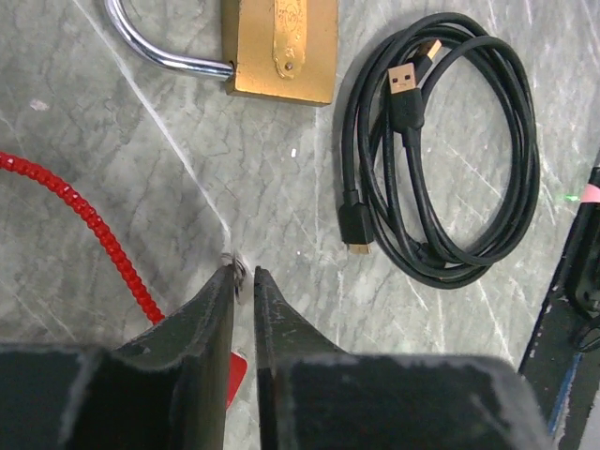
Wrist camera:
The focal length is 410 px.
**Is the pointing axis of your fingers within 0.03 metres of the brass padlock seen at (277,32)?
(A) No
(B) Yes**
A

